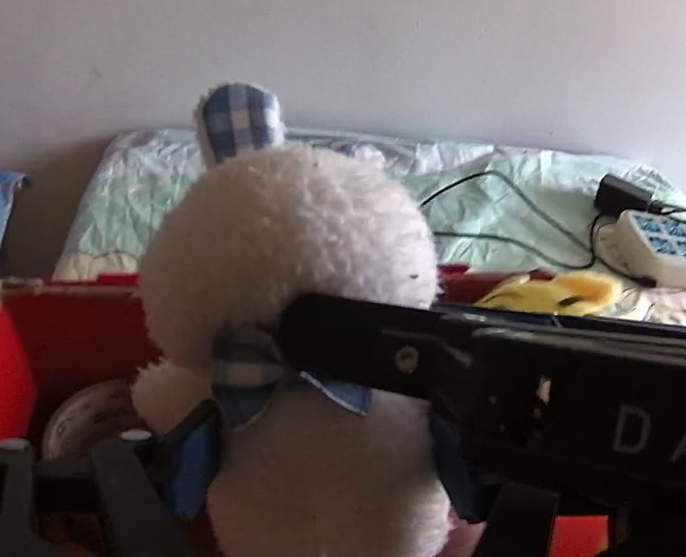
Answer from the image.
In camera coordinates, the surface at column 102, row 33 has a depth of 54.8 centimeters.
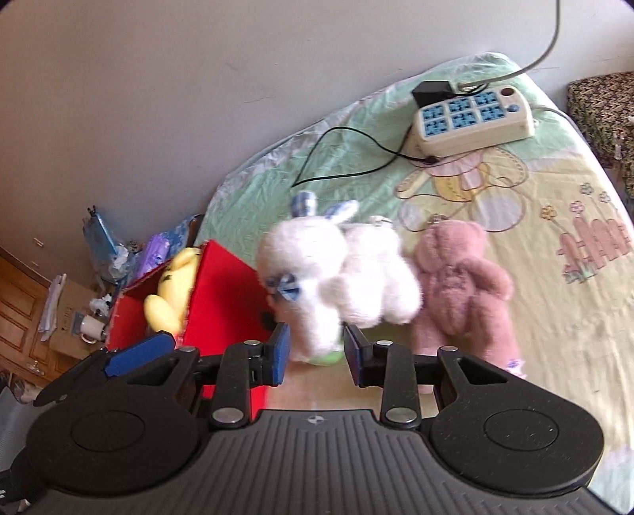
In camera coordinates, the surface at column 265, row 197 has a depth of 58.7 centimeters.
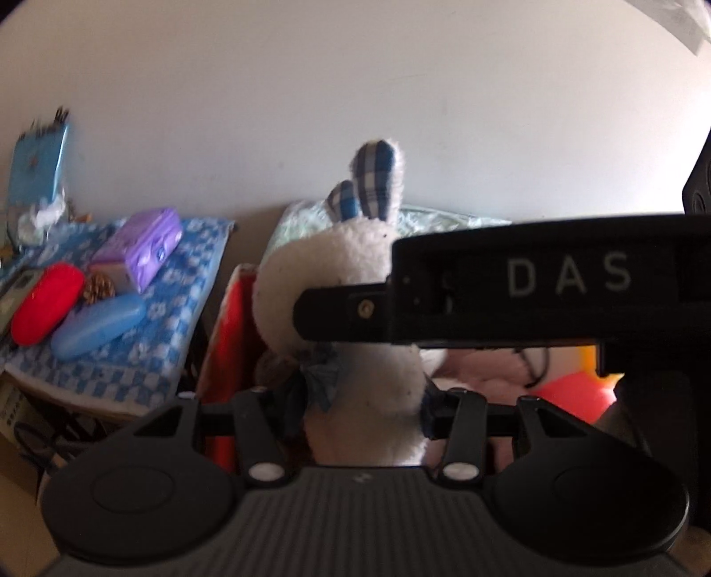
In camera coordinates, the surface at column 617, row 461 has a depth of 5.2 centimeters.
